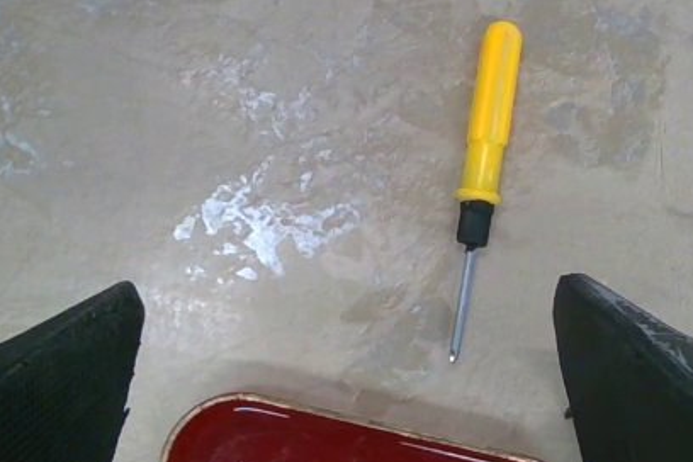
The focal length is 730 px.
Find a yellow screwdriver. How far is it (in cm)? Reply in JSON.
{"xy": [493, 102], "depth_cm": 31.3}
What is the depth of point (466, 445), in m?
0.29
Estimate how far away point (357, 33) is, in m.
0.33
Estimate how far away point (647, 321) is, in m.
0.12
